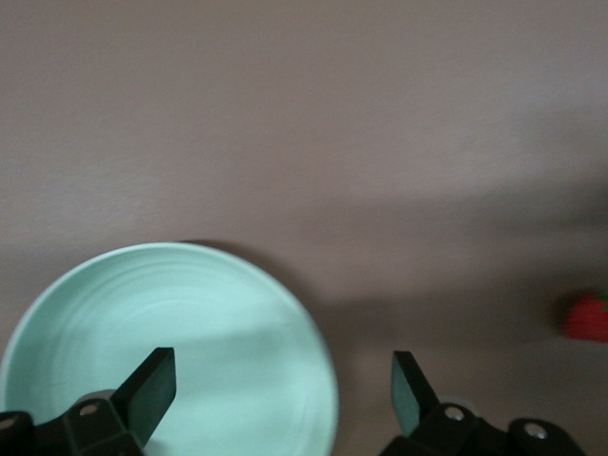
<question>Fingertip proximity: the mint-green plate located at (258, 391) or the small red strawberry? Return JSON.</question>
<answer>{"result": "mint-green plate"}</answer>
